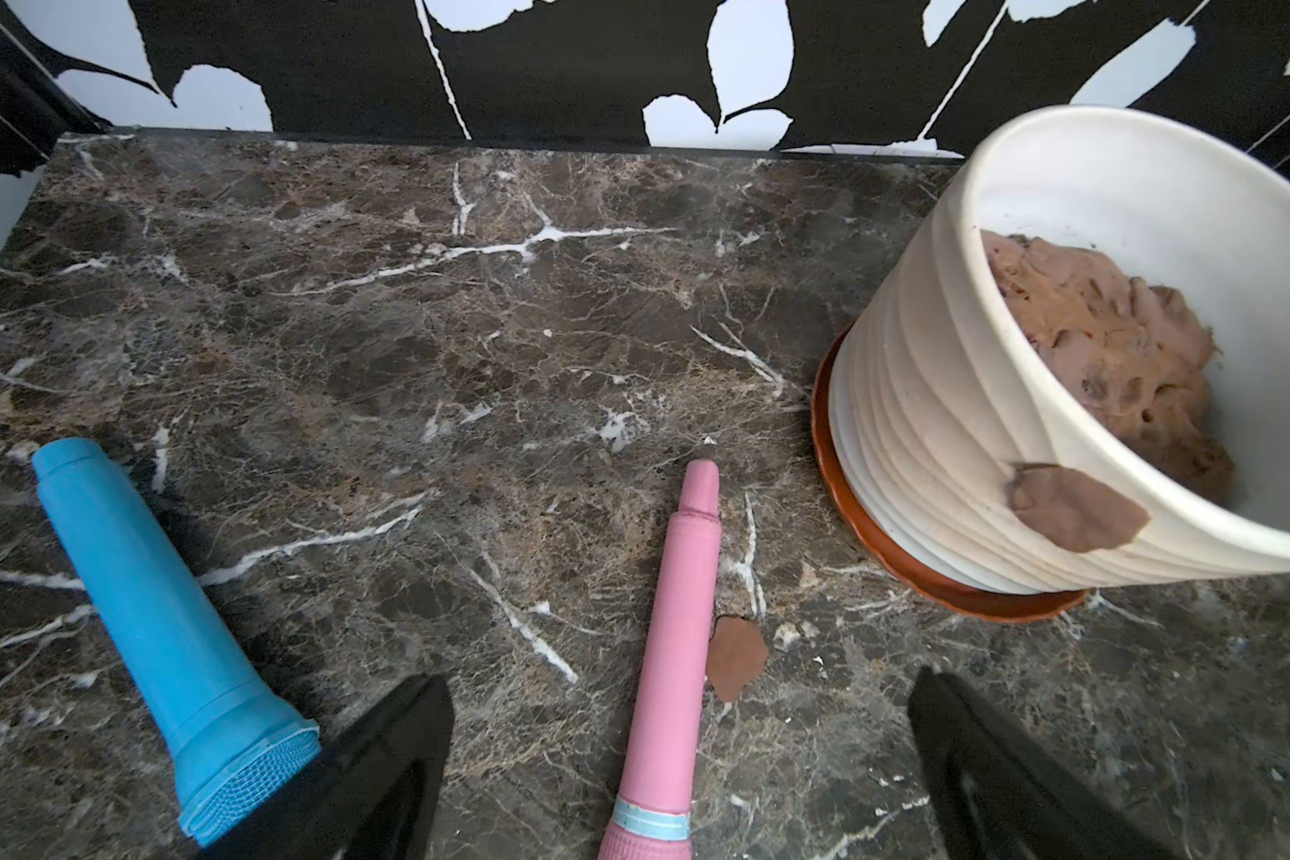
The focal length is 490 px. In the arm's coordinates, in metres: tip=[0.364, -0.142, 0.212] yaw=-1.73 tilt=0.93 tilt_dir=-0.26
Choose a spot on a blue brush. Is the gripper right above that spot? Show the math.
Blue brush: pixel (150, 607)
Going straight down, the gripper lands at: (638, 680)
Gap right in the image ≈ -0.231 m
Gap up in the image ≈ 0.030 m
Image right, in the arm's axes = (cos(yaw), sin(yaw)) = (cos(-1.73), sin(-1.73)) = (-0.159, -0.987)
Image up, in the arm's axes = (-sin(yaw), cos(yaw)) = (0.987, -0.159)
Move = gap right × image right + gap up × image up = -0.231 × (-0.159, -0.987) + 0.030 × (0.987, -0.159) = (0.066, 0.223) m
Target = tip + move = (0.364, -0.142) + (0.066, 0.223) = (0.430, 0.081) m
Distance to move = √(0.066² + 0.223²) = 0.233 m
Lined up (within 0.02 m)? 0.233 ≥ 0.02, so no
